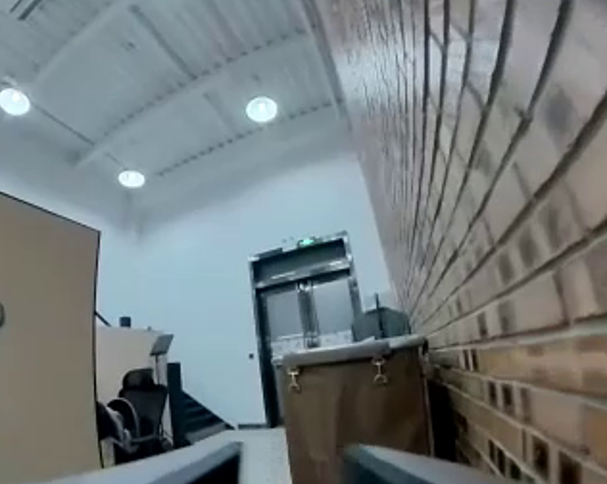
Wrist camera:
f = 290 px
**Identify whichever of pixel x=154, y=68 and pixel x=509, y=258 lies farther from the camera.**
The more distant is pixel x=154, y=68.

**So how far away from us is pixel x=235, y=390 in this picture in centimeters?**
That's 448cm.

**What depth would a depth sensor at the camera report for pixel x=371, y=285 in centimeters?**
Close to 448cm.

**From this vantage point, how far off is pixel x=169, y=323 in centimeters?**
Its depth is about 526cm.

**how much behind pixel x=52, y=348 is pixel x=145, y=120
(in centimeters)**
Depth difference is 386cm.

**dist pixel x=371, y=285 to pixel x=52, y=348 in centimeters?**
approx 417cm

